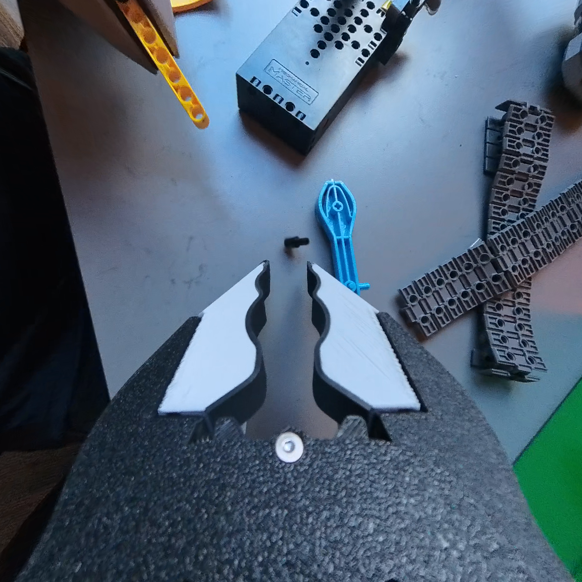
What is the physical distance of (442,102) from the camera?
0.193 m

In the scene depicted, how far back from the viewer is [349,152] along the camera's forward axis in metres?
0.177

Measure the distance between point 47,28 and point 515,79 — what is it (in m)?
0.346

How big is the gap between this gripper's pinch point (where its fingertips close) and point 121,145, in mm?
131

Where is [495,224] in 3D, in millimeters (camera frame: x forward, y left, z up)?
(182, -153, 50)

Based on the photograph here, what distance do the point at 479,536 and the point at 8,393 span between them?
0.287 metres

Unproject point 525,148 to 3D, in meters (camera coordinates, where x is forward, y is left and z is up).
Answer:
(0.179, -0.172, 0.105)

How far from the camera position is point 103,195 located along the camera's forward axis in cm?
14.8

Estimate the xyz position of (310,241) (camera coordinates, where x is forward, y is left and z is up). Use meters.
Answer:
(0.166, -0.013, 0.034)

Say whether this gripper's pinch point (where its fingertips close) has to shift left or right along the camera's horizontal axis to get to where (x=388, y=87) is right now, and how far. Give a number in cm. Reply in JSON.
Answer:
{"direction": "right", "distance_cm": 7.5}

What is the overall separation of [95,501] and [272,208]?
154 millimetres

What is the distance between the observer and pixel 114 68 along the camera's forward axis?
6.16 inches

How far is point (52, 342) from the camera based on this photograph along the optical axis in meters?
0.194

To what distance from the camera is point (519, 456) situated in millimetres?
174

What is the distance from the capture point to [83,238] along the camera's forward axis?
144 mm

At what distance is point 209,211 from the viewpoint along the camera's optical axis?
0.157 meters

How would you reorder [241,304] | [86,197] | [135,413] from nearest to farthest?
[135,413] → [241,304] → [86,197]

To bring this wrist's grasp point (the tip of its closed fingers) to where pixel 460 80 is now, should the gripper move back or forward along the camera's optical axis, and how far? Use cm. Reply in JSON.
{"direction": "forward", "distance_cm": 4.5}

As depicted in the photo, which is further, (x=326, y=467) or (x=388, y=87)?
(x=388, y=87)

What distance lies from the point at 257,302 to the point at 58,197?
19.7 cm

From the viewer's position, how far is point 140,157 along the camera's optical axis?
0.505ft

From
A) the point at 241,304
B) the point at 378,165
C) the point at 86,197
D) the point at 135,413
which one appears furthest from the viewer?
the point at 378,165

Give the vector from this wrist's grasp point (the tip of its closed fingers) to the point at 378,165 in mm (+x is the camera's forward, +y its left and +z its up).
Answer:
(27, -65, 79)

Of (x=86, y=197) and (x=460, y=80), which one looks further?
(x=460, y=80)

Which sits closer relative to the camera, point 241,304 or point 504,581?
point 504,581

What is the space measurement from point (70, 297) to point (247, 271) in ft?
0.500

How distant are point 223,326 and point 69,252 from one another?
183mm
